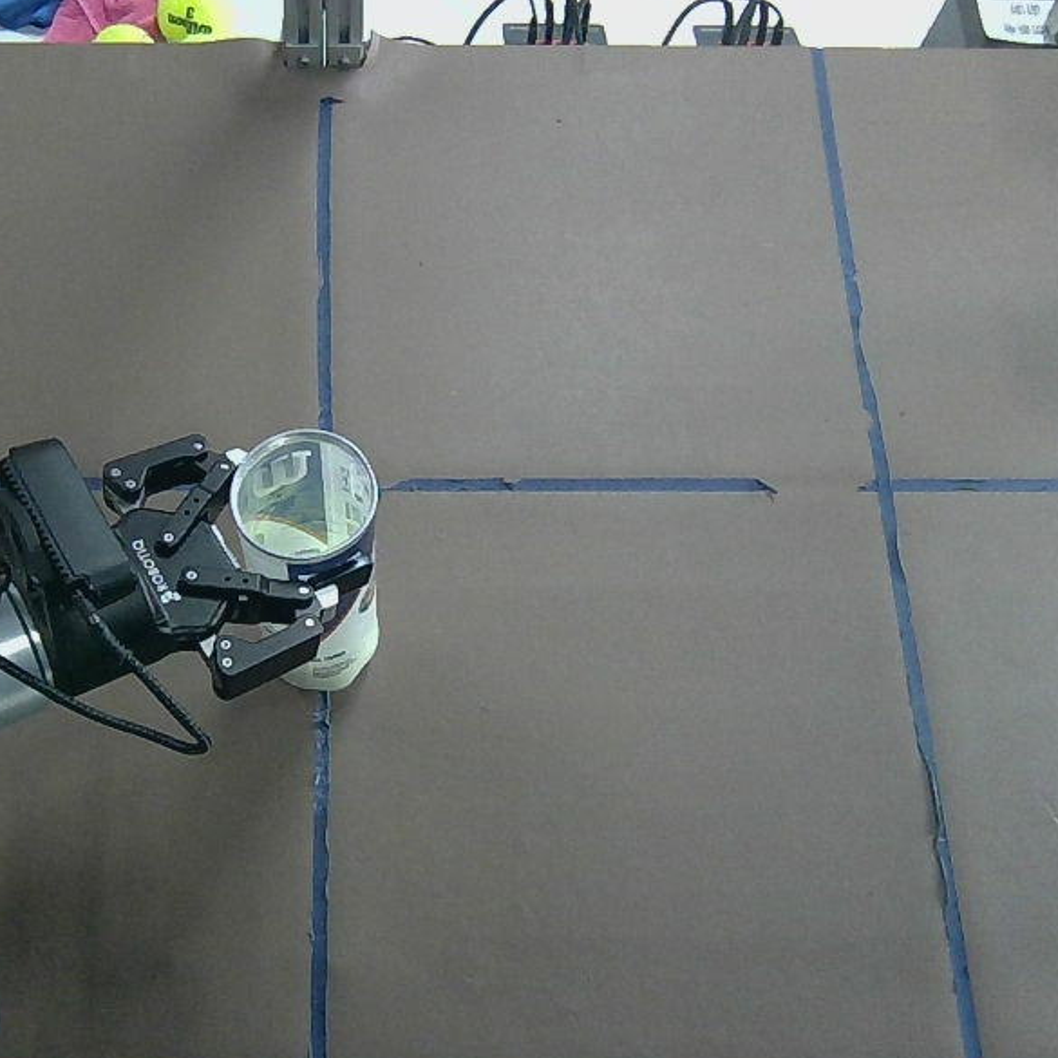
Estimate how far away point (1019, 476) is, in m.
0.900
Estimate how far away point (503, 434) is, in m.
0.910
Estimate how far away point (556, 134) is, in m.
1.016
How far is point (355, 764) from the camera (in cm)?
82.5
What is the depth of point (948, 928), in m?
0.791
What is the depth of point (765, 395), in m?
0.930
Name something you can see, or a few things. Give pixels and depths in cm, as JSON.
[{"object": "yellow spare tennis ball", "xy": [185, 13], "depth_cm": 112.1}, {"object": "blue cloth", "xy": [15, 8], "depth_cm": 117.8}, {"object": "aluminium frame post", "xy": [321, 24], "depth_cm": 98.9}]
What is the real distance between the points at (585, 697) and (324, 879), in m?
0.212
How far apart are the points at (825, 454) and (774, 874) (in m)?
0.309
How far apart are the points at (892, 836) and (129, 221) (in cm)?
70.6
